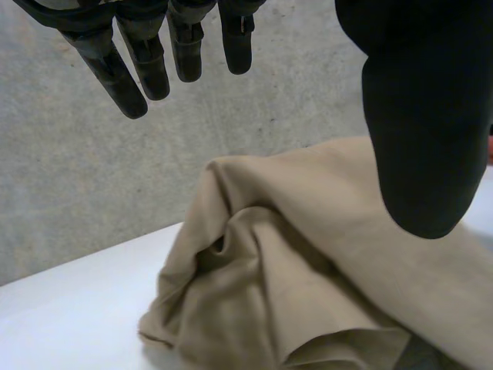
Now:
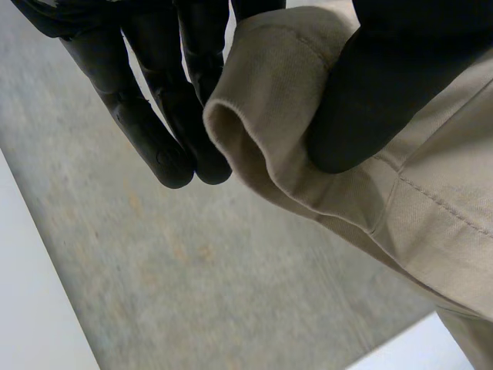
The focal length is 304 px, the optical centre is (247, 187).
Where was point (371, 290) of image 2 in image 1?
[251, 142]
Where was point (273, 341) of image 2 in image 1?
[133, 170]
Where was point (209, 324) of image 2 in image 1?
[55, 135]
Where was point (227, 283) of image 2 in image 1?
[86, 93]
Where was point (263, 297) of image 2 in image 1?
[128, 121]
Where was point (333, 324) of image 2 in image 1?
[203, 167]
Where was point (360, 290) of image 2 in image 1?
[239, 139]
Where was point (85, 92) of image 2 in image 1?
out of view
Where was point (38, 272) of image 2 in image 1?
out of view
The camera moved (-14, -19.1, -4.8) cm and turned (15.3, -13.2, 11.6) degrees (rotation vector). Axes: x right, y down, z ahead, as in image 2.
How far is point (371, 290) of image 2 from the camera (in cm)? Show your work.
In image 1: (251, 142)
Lens distortion: small
Corrected for the turn = (251, 142) rotated by (-15.3, 13.2, -11.6) degrees = (321, 216)
Disparity in y = 216 - 290 = -74 px
Pixels from centre = 216 - 187 = 29 px
Depth = (focal length · move down - pixels from centre · move ahead) / disparity = (304 · (-19.1) - 29 · (-4.8)) / (-74) = (-5806.4 - (-139.2)) / (-74) = -5667.2 / (-74) = 76.6 cm
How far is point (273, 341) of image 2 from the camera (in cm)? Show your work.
In image 1: (133, 170)
Lens distortion: small
Corrected for the turn = (133, 170) rotated by (-15.3, 13.2, -11.6) degrees = (213, 267)
Disparity in y = 267 - 341 = -74 px
Pixels from centre = 267 - 187 = 80 px
Depth = (focal length · move down - pixels from centre · move ahead) / disparity = (304 · (-19.1) - 80 · (-4.8)) / (-74) = (-5806.4 - (-384)) / (-74) = -5422.4 / (-74) = 73.3 cm
